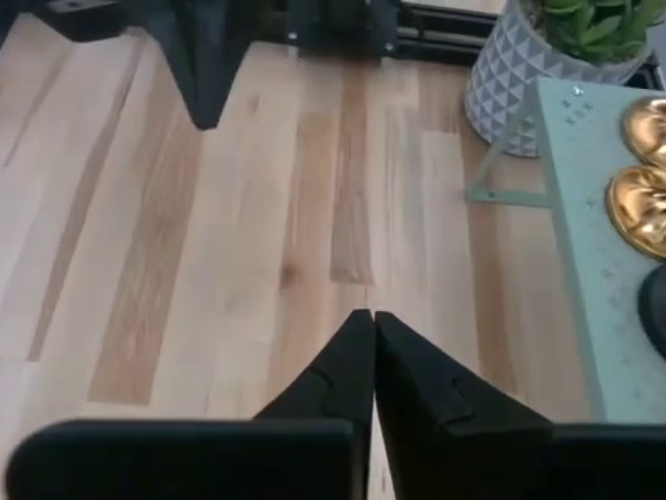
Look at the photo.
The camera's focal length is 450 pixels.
Input: Which one's nearer, pixel (50,268) or pixel (519,157)? Format: JSON
Output: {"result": "pixel (50,268)"}
Input: Which one's nearer, pixel (584,465) or pixel (67,139)? Format: JSON
Output: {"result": "pixel (584,465)"}
Input: Which one's nearer, pixel (482,71) or pixel (38,353)? Format: JSON
Output: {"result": "pixel (38,353)"}
Input: How far is pixel (518,221) from where the picture was taken (inches)? Format: JSON
Output: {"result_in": 17.5}
